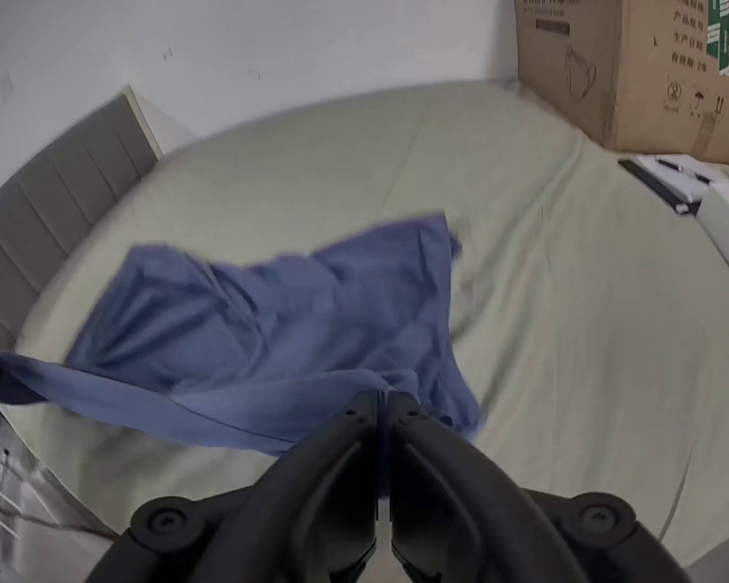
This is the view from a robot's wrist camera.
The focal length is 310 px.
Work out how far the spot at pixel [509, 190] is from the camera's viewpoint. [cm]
38.3 cm
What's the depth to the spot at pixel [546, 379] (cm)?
22.1 cm
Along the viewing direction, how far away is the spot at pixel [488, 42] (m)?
0.728 m
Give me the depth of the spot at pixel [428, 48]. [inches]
30.6 in
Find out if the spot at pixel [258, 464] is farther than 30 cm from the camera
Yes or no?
no
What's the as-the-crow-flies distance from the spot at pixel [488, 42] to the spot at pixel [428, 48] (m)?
0.211 m
